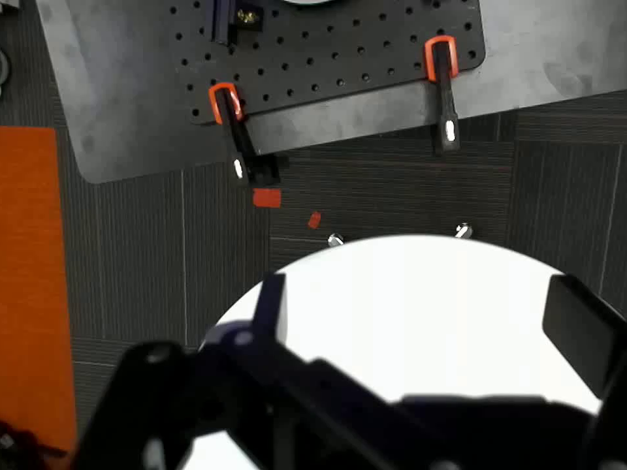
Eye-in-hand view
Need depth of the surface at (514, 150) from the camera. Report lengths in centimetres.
Looks like 114.1 centimetres.

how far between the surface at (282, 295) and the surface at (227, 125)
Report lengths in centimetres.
35.5 centimetres

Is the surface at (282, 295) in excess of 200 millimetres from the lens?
No

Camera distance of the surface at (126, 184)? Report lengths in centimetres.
129.9 centimetres.

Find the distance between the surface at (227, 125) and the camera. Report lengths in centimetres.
The camera is 46.4 centimetres from the surface at (227, 125).

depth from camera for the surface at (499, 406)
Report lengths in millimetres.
It's roughly 93 millimetres from the lens.

